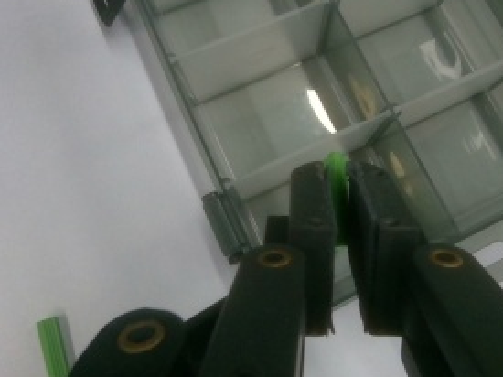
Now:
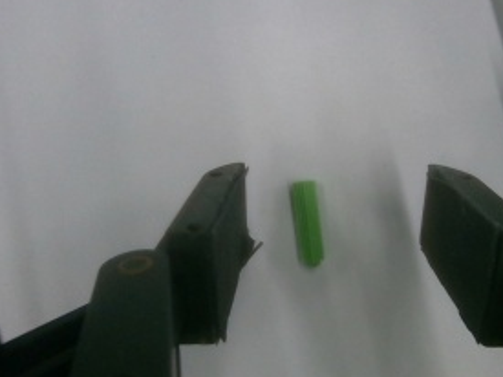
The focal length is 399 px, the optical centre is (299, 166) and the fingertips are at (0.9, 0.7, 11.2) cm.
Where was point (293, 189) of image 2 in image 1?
[39, 327]
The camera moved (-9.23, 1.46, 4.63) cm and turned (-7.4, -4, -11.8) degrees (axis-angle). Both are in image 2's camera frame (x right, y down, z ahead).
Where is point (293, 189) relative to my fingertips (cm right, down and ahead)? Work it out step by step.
Same point in image 1: (39, 327)
Lens distortion: small
Corrected for the turn = (39, 327) rotated by (7.4, 4, 11.8) degrees = (65, 216)
Parallax in x = 65 - 293 = -228 px
Pixels from centre = 65 - 299 = -234 px
Depth = (focal length · move right - pixels from centre · move ahead) / parallax = (399 · (-9.23) - (-234) · 4.63) / (-228) = (-3682.77 - (-1083.42)) / (-228) = -2599.35 / (-228) = 11.4 cm
Right of the camera = (x - centre x) · depth / focal length = (293 - 299) · 11.4 / 399 = -0.2 cm
Down from the camera = (y - centre y) · depth / focal length = (189 - 166) · 11.4 / 399 = 0.7 cm
Offset = (right, down, depth) - fingertips = (-0.2, 0.7, 11.4) - (0.9, 0.7, 11.2) = (-1.1, 0.0, 0.2) cm
Would the fingertips close on that exact spot? yes
